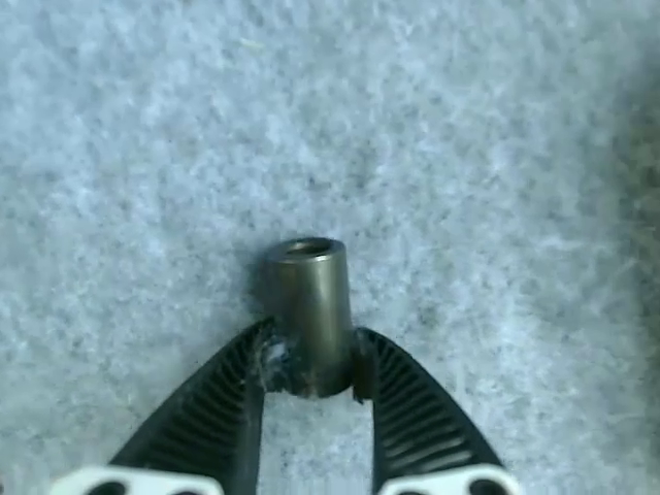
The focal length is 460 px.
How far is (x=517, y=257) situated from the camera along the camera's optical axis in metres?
0.113

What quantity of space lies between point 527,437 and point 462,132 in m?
0.086

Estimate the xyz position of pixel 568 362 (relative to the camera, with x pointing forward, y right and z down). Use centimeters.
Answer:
(12.2, 5.9, 3.0)

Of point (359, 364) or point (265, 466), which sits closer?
point (359, 364)

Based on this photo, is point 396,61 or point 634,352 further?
point 634,352

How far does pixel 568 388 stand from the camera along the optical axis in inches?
4.88

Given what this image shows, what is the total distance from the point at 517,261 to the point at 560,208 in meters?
0.016

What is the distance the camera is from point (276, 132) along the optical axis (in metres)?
0.103

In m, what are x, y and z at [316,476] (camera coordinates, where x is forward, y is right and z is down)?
(0.132, -0.007, 0.065)

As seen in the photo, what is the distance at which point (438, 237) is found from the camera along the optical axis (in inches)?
4.37

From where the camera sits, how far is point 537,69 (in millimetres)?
100

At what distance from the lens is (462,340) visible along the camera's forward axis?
0.120 metres

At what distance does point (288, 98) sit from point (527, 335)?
0.271 ft

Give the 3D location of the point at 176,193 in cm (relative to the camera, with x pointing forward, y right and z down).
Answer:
(10.7, -3.8, -1.3)

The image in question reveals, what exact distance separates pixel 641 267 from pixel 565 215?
0.081ft

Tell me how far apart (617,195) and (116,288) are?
12.1cm

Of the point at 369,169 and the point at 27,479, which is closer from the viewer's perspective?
the point at 369,169

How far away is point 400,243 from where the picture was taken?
111 millimetres

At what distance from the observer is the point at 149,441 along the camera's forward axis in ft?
0.255

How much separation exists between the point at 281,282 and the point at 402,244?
0.101 ft

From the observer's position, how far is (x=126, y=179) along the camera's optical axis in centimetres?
10.6
